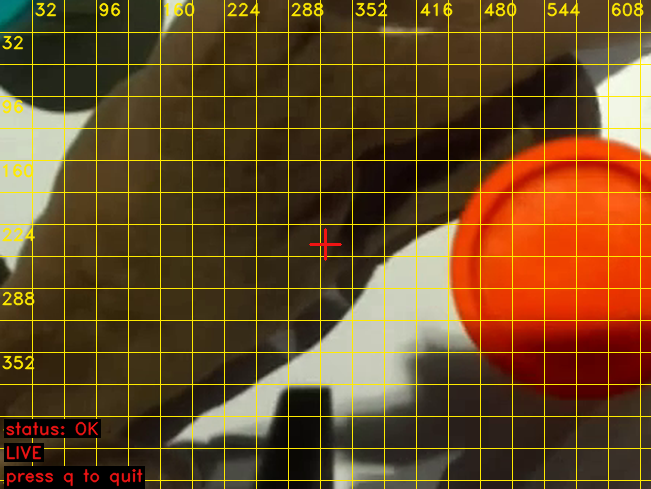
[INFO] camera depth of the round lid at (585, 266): 8.1 inches.
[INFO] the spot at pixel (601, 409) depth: 10.3 inches.
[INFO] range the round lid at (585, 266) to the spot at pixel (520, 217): 0.6 inches.
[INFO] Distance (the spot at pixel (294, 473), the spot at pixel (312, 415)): 0.6 inches.
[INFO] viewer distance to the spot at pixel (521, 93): 9.0 inches.
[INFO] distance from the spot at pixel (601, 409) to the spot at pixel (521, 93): 3.3 inches.
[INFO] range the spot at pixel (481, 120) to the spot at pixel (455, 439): 3.4 inches.
